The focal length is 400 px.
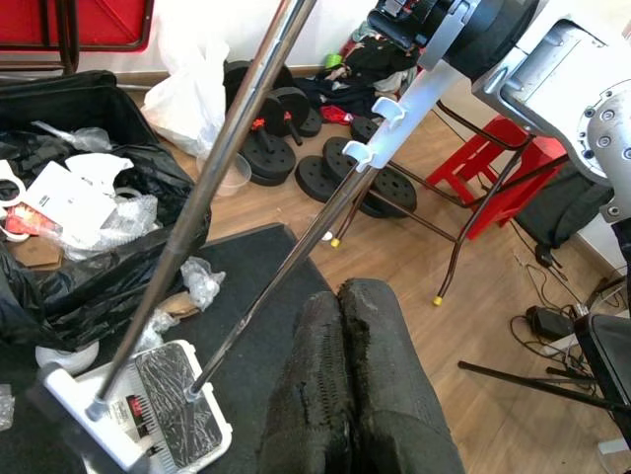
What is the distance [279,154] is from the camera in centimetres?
126.1

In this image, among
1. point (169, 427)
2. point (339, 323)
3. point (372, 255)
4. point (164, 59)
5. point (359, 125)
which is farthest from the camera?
point (359, 125)

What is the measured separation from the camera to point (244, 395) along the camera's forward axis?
854 millimetres

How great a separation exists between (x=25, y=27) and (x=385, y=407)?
110.3 centimetres

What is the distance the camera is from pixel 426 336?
4.043 ft

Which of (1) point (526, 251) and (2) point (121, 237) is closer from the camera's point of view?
(2) point (121, 237)

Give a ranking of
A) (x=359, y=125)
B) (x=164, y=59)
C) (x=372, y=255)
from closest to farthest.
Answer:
1. (x=164, y=59)
2. (x=372, y=255)
3. (x=359, y=125)

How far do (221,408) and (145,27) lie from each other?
3.038ft

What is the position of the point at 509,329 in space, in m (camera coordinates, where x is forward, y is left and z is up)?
(1.439, -0.671, -0.333)

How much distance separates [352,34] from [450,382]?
4.507 feet

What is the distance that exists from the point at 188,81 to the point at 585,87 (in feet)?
3.501

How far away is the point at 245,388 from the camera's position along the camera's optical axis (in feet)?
2.830

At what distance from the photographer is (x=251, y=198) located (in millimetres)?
1189

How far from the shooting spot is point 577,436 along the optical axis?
1293 mm

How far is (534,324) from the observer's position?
4.887 ft

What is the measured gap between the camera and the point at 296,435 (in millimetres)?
65

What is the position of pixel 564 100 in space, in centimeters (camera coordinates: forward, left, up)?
(21.8, -13.2, 7.5)

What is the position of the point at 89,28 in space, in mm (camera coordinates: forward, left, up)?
(917, 545, 485)

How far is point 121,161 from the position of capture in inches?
30.32

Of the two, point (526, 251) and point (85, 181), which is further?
point (526, 251)

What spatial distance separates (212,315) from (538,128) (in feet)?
2.656

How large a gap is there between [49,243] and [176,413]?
1.248 feet
